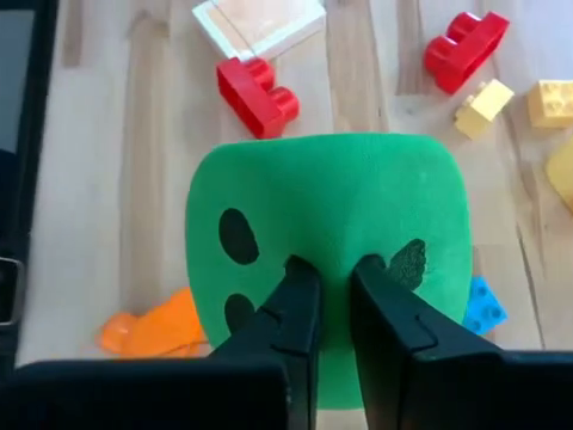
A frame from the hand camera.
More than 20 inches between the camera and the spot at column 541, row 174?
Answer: nope
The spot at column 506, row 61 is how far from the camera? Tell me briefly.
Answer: I'd say 12.8 inches.
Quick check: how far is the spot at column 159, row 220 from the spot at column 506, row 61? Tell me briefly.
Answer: Looks like 12.5 inches.
